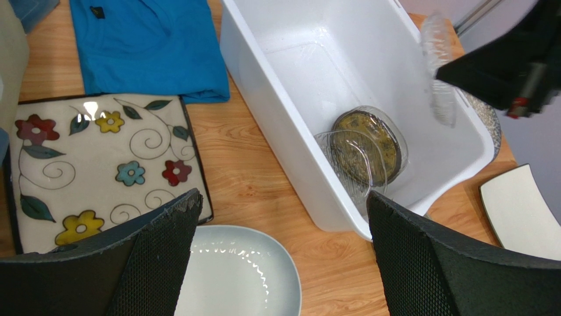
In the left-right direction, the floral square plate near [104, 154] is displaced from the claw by 24.5 cm to the left.
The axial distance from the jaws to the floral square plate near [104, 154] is 16.8 cm.
